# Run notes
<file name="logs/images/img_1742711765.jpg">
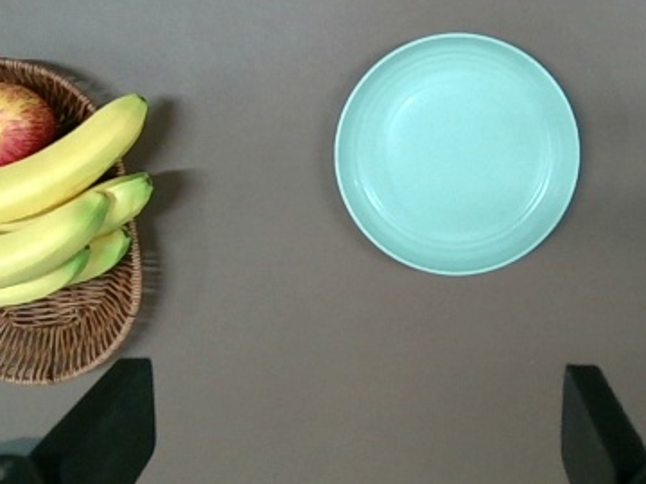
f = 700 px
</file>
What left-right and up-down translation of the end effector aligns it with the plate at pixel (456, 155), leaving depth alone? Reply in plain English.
5.4 centimetres to the right and 1.3 centimetres up to line up with the plate at pixel (456, 155).
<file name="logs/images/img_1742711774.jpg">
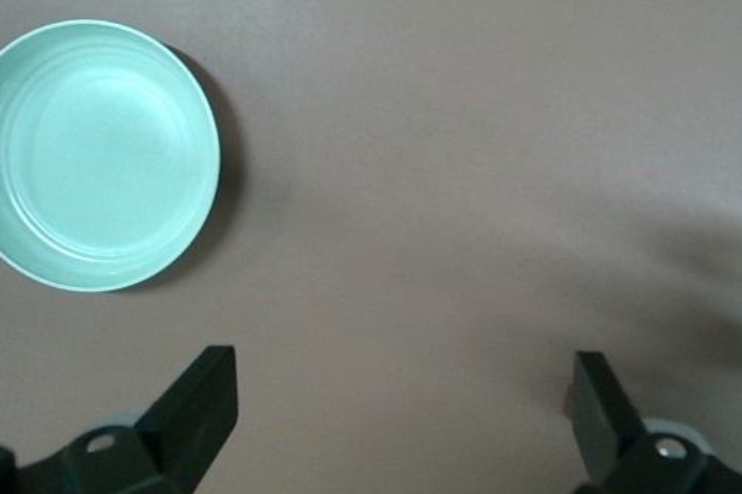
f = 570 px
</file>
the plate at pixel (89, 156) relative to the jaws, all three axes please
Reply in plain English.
Approximately 25.8 centimetres to the left, 4.6 centimetres up and 27.2 centimetres forward.
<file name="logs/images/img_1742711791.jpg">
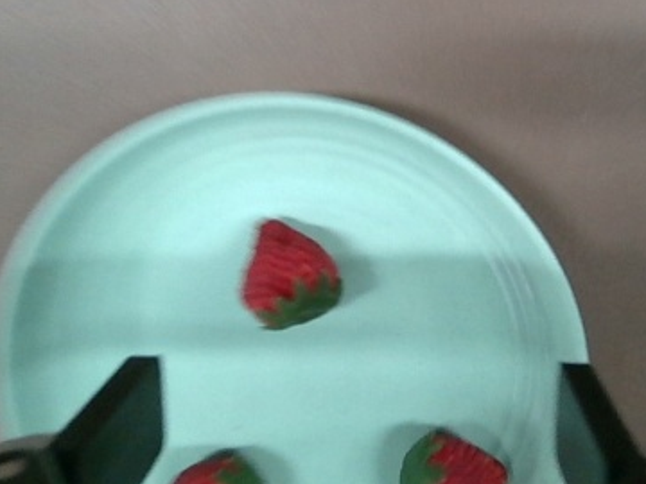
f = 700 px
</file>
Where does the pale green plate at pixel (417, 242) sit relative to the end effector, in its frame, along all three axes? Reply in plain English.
Go 1.5 centimetres to the right, 2.0 centimetres up and 7.7 centimetres forward.
